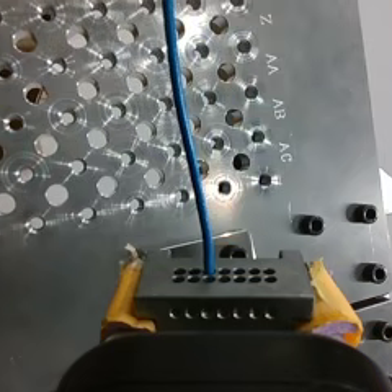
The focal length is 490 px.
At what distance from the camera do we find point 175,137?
0.21m

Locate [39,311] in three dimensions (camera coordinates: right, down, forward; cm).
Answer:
(-6.2, 4.6, 19.7)

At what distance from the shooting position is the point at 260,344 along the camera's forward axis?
0.08 meters

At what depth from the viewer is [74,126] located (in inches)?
7.85

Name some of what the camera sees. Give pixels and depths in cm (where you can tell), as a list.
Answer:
- blue cable [187,139]
- dark multi-hole connector [224,306]: 11.0 cm

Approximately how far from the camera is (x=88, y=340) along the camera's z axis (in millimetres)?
203

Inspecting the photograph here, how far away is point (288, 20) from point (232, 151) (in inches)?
2.56

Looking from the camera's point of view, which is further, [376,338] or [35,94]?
[376,338]

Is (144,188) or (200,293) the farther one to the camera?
(144,188)

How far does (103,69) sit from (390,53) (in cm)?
16.5

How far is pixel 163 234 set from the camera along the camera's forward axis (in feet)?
0.69

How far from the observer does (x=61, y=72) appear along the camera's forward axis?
19.8 centimetres

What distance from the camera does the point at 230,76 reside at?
21.8cm

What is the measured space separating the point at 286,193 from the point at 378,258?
0.06 metres

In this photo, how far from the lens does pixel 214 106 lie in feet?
0.71

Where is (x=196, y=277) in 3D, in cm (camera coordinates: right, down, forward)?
(0.0, 1.9, 11.8)

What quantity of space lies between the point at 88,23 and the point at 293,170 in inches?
4.24

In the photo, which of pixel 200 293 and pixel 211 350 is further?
pixel 200 293
